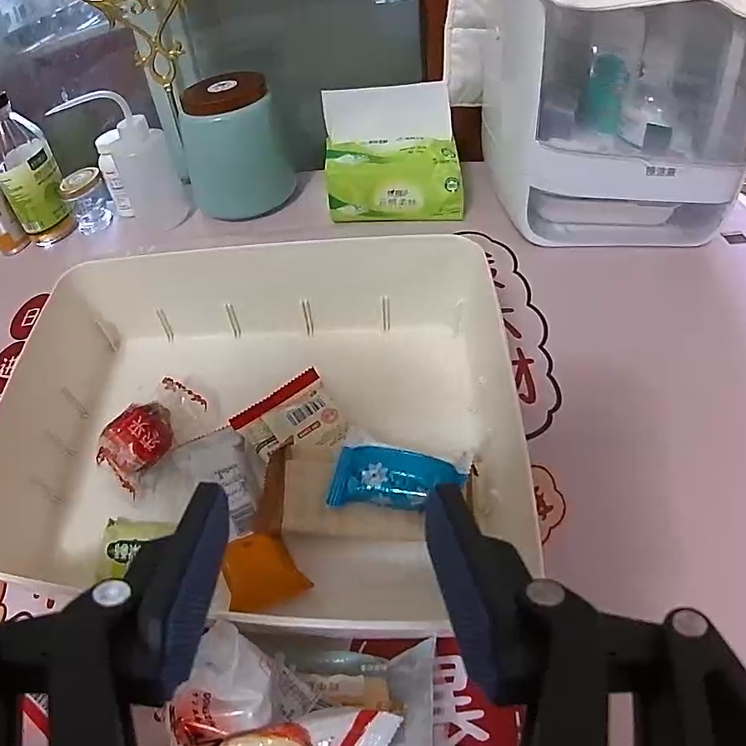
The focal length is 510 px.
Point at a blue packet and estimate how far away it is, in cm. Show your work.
Pixel: (367, 474)
Opposite edges: (395, 508), (398, 449)
Span in pixels = √((398 - 395)² + (508 - 449)²) = 59 px
True span ≈ 3.3 cm
Distance from the camera = focal length · true span / span in pixels = 510 · 3.3 / 59 = 28.5 cm
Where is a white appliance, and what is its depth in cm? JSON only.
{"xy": [613, 53], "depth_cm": 29.3}
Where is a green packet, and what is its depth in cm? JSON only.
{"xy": [373, 181], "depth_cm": 44.5}
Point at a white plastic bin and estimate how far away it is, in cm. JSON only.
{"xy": [396, 320], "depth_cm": 38.4}
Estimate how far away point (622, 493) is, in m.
0.29
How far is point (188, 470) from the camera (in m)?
0.33
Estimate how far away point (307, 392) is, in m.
0.35
